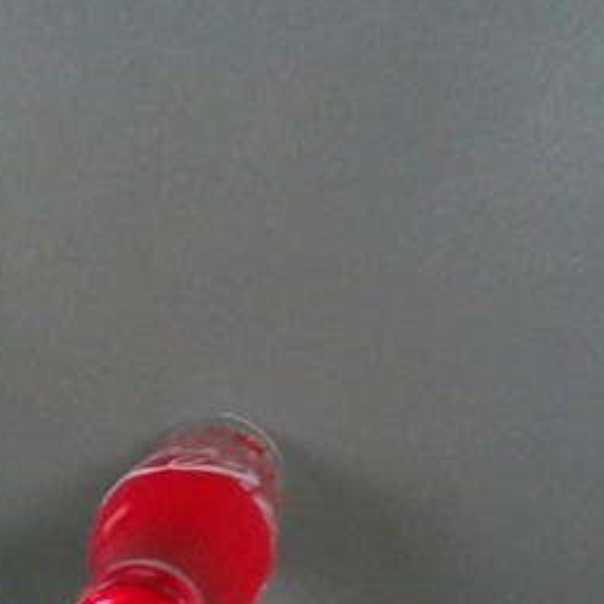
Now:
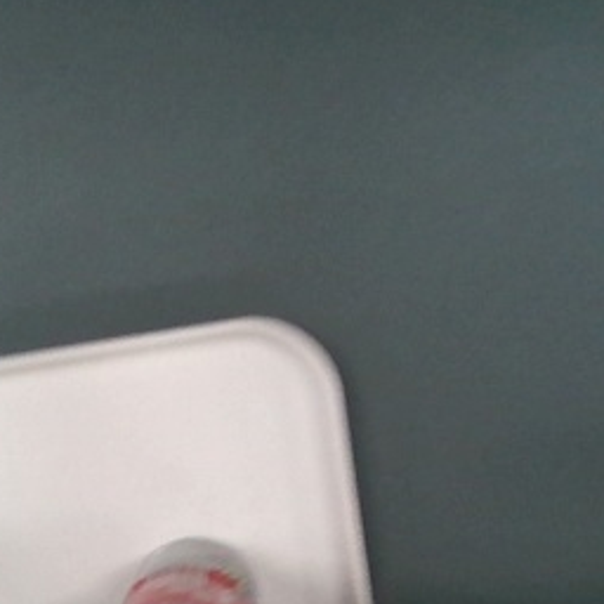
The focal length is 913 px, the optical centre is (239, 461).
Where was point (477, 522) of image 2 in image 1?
[16, 371]
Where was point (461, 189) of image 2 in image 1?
[24, 29]
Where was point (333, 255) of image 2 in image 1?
out of view
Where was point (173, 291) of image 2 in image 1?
out of view
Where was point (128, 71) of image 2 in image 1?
out of view
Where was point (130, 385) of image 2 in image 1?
out of view
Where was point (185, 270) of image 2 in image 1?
out of view
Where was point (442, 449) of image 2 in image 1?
out of view
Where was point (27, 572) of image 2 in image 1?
out of view
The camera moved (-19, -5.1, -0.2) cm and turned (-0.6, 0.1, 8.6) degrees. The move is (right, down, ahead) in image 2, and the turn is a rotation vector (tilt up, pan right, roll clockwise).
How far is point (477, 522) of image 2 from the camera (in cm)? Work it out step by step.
Same point in image 1: (16, 371)
Lens distortion: small
Without the rotation = (16, 371) rotated by (0.6, -0.1, -8.6) degrees = (2, 396)
Shift in x = 2 - 477 = -475 px
Pixels from centre = 2 - 239 = -237 px
Depth = (focal length * move right - pixels from centre * move ahead) / shift = (913 * (-19) - (-237) * (-0.2)) / (-475) = (-17347 - 47.4) / (-475) = -17394.4 / (-475) = 36.6 cm
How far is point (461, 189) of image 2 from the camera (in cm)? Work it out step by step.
Same point in image 1: (24, 29)
Lens distortion: small
Without the rotation = (24, 29) rotated by (0.6, -0.1, -8.6) degrees = (-42, 54)
Shift in x = -42 - 461 = -503 px
Pixels from centre = -42 - 239 = -281 px
Depth = (focal length * move right - pixels from centre * move ahead) / shift = (913 * (-19) - (-281) * (-0.2)) / (-503) = (-17347 - 56.2) / (-503) = -17403.2 / (-503) = 34.6 cm
